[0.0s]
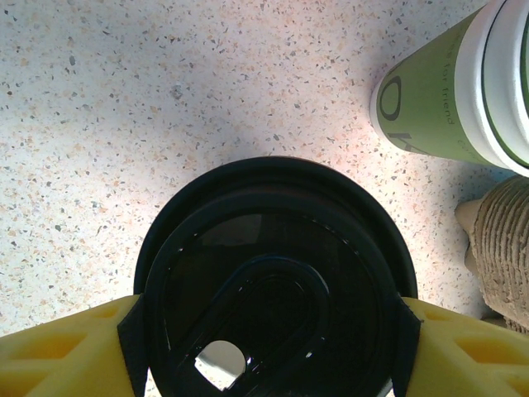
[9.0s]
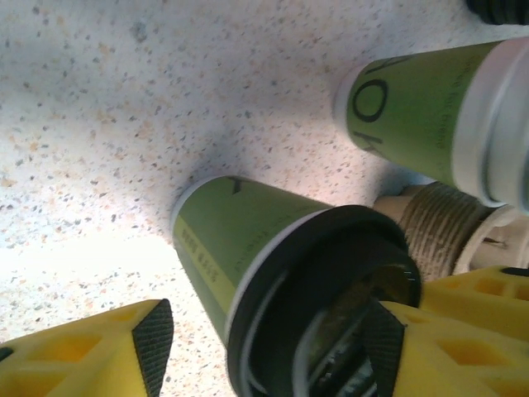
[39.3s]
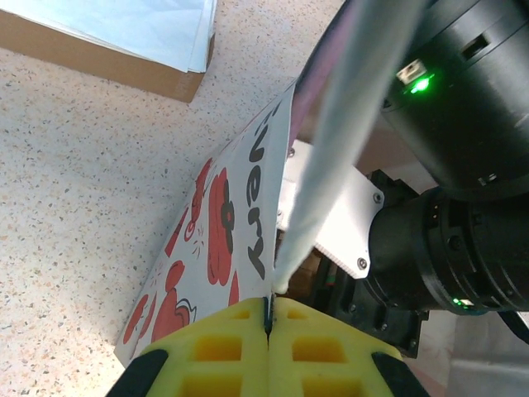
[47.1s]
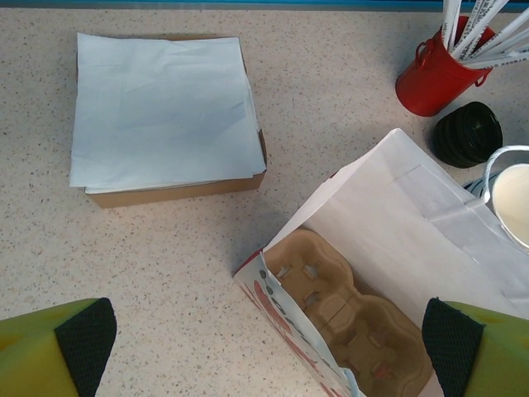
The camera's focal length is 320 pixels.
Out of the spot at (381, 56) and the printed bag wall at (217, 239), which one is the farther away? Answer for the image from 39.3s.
The printed bag wall at (217, 239)
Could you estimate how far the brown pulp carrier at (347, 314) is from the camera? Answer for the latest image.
Roughly 14.0 in
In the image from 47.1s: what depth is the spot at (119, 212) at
Roughly 15.9 in
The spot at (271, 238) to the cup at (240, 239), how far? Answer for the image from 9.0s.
Roughly 0.6 in
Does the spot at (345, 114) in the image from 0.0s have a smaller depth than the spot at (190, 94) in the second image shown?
No
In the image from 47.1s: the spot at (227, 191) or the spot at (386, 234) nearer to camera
The spot at (386, 234)
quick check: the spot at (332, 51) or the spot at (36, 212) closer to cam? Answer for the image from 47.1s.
The spot at (36, 212)
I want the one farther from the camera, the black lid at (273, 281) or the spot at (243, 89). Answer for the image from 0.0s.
The spot at (243, 89)
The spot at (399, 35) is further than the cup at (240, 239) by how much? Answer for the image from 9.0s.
Roughly 5.0 in
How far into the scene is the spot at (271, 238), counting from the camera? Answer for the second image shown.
Roughly 4.4 in
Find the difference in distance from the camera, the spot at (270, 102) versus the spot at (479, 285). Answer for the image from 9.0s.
Roughly 2.8 in
